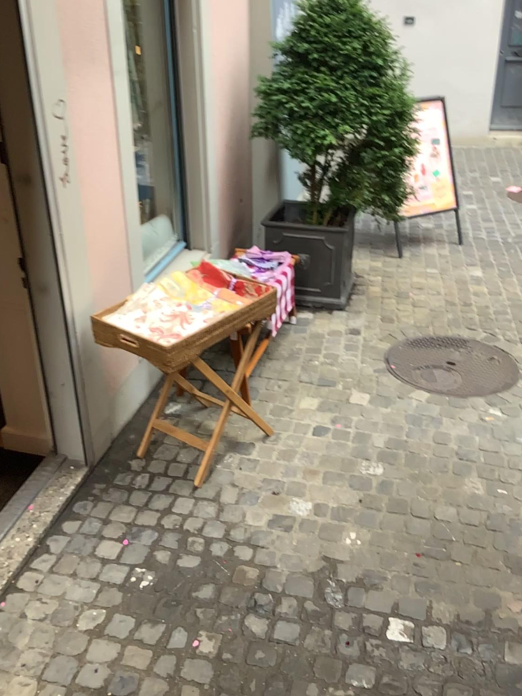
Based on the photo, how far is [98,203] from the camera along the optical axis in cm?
292

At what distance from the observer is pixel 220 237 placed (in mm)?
4553

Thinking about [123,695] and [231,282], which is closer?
[123,695]

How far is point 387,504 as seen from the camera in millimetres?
3114

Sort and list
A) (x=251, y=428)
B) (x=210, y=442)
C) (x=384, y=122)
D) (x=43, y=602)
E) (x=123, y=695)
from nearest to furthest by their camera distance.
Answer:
(x=123, y=695) < (x=43, y=602) < (x=210, y=442) < (x=251, y=428) < (x=384, y=122)

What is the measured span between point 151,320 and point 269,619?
3.97ft

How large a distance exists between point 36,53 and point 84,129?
34 cm

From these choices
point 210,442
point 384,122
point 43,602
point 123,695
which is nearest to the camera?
point 123,695

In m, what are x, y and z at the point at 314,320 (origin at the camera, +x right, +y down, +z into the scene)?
(0.34, -0.17, 4.65)

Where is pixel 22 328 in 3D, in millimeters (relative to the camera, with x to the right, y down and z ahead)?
(-1026, -88, 3230)

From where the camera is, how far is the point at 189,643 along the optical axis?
8.31 ft

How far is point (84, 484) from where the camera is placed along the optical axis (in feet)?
10.6

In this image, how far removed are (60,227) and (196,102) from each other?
1.54 meters

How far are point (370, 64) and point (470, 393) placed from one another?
1985 mm

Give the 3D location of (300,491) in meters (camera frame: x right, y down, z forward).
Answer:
(0.17, 0.61, 3.20)

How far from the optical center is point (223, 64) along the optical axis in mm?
4220

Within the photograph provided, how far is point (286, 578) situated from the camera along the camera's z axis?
9.12 ft

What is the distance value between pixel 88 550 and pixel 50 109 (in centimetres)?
164

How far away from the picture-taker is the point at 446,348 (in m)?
4.34

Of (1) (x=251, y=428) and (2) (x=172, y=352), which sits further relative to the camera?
(1) (x=251, y=428)

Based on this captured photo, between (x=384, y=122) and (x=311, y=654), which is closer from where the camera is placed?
(x=311, y=654)

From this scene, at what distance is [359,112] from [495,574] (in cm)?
259

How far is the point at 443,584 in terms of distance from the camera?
2.74 metres
